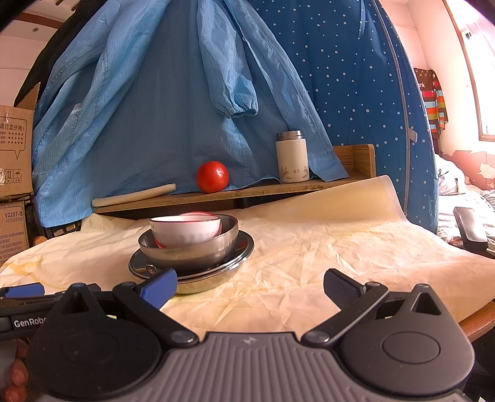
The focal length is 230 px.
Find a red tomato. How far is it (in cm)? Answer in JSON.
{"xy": [212, 176], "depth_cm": 46.4}
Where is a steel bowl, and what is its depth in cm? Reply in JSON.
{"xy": [188, 260], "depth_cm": 22.7}
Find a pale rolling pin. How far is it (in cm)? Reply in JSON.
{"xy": [150, 193], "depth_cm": 51.8}
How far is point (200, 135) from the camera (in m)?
0.490
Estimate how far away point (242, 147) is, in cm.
50.2
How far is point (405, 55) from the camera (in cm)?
37.4
